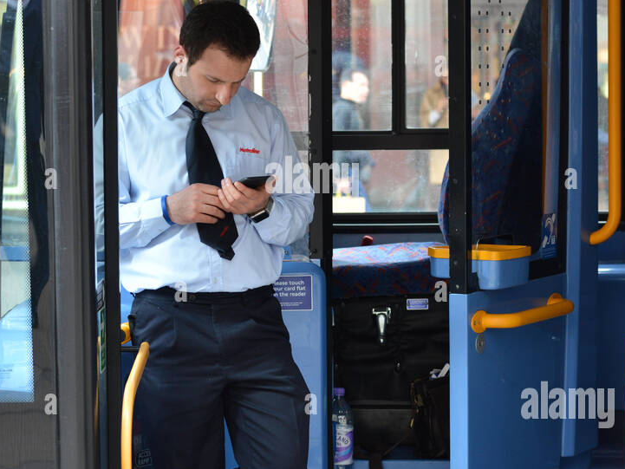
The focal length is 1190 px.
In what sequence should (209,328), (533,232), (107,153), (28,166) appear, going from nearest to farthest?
(28,166) → (107,153) → (209,328) → (533,232)

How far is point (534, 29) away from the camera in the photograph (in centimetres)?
379

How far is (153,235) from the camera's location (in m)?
3.11

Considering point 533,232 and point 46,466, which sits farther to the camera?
point 533,232

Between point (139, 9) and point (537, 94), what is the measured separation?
142cm

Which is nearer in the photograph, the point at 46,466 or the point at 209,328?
the point at 46,466

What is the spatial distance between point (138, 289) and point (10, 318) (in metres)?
0.94

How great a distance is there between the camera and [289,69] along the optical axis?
13.6 ft

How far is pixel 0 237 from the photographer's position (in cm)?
229

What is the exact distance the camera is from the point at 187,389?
10.4ft

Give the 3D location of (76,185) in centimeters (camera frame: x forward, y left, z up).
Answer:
(226, 45, 9)

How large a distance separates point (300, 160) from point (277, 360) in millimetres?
754

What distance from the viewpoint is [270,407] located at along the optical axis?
3.28 m

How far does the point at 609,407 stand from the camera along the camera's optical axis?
449 centimetres

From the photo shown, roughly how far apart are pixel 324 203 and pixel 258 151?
53cm

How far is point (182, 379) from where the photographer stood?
3.17 metres

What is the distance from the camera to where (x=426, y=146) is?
4715 millimetres

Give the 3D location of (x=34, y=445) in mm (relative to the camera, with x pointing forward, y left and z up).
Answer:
(2296, 534, -404)

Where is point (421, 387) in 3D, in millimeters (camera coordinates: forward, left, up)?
(4026, -367, -516)

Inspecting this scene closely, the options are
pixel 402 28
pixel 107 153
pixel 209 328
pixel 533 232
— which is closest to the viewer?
pixel 107 153

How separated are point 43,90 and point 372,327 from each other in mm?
2111

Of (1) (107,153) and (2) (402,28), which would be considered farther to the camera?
(2) (402,28)

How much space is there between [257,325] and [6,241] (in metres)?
1.07
